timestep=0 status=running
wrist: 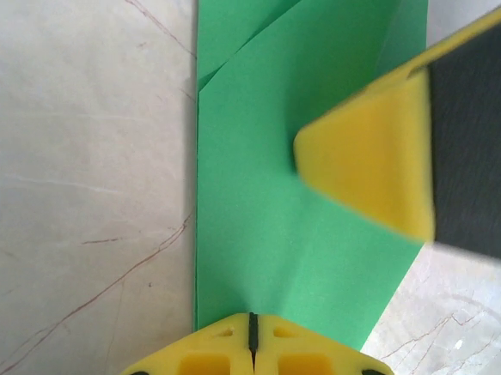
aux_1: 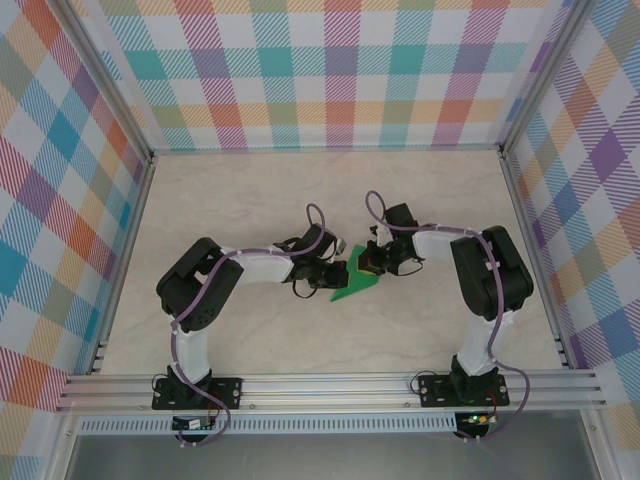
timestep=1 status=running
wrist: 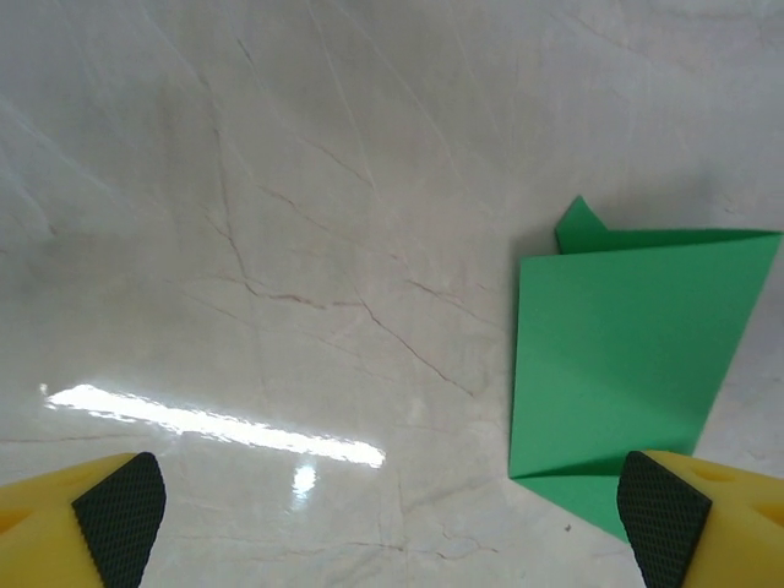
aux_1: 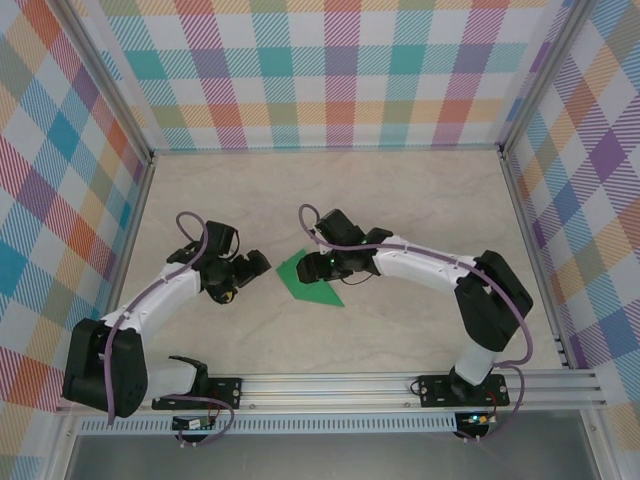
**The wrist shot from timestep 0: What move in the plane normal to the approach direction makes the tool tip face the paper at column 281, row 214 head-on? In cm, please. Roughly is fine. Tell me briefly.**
It needs 1 centimeter right and 3 centimeters up.

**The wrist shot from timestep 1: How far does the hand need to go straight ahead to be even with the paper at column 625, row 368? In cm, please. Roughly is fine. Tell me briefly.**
It's 10 centimeters.

